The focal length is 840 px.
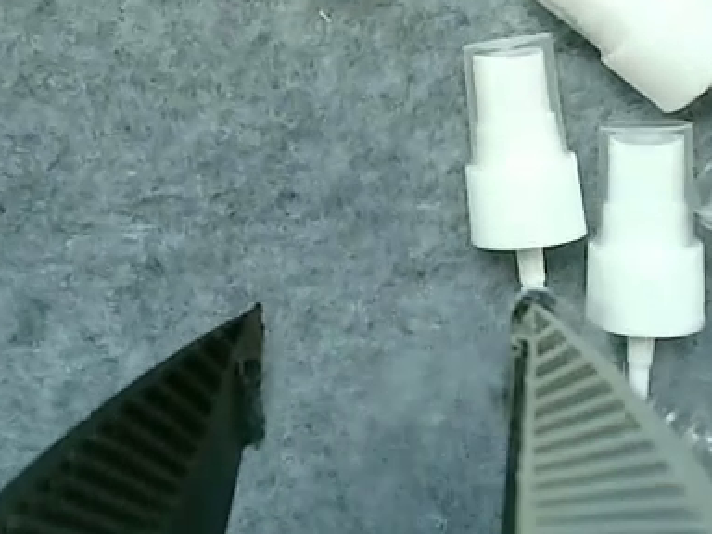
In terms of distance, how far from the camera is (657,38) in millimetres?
155

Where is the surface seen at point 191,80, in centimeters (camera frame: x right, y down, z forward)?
(-3.6, -4.1, 18.1)

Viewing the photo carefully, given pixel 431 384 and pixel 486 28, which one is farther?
pixel 431 384

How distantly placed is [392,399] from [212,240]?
0.056m

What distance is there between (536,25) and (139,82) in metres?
0.086

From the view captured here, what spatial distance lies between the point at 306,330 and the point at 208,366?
0.237 ft

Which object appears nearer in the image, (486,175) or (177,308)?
(486,175)

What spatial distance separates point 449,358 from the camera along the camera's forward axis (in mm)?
195

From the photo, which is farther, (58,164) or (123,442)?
(58,164)

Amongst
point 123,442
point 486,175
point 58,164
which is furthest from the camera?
point 58,164

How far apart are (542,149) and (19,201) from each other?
118 mm

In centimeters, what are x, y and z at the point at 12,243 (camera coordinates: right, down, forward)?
(-8.2, -0.5, 19.4)

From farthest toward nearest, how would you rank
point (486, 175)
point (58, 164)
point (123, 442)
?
point (58, 164), point (486, 175), point (123, 442)

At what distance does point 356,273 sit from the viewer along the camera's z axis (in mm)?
191

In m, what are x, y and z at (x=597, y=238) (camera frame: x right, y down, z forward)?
(0.049, -0.006, 0.174)

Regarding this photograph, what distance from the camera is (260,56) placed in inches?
7.02

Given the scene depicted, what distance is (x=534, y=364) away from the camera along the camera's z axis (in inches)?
4.75

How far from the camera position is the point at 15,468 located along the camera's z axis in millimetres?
211

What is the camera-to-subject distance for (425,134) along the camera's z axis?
7.13 inches

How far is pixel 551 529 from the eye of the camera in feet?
0.291

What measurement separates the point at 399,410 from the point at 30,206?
0.324ft

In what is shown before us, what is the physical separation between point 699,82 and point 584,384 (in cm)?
7.2

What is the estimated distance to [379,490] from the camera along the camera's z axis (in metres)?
0.205
